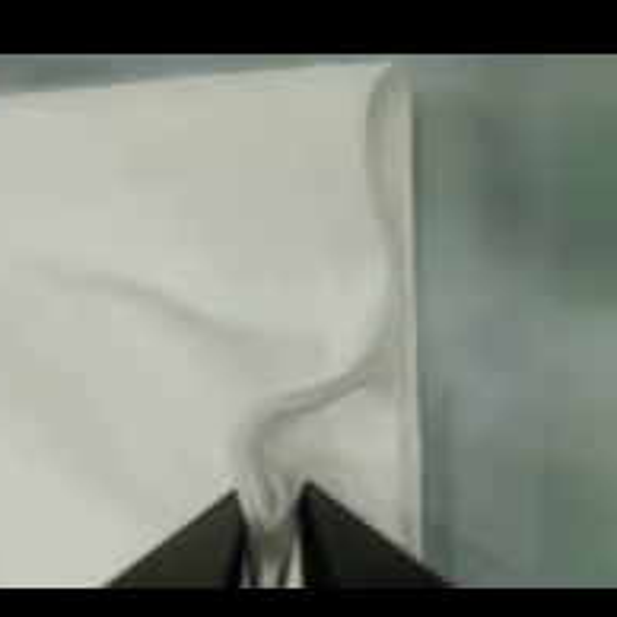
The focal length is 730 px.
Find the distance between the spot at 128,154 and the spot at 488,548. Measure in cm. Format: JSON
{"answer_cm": 15.4}
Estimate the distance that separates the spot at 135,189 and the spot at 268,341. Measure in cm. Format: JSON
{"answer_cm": 6.1}
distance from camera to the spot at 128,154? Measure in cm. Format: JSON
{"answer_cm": 21.4}
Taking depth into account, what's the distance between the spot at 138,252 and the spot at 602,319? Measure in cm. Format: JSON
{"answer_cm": 12.9}
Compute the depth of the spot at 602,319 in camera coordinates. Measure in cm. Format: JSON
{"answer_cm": 16.5}
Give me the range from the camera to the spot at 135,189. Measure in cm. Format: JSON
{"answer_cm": 21.5}
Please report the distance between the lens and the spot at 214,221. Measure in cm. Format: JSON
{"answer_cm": 20.6}
